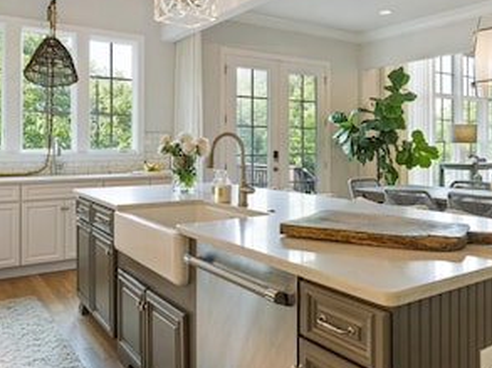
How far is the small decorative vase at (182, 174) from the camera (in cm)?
314.6
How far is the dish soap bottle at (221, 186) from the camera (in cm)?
268.9
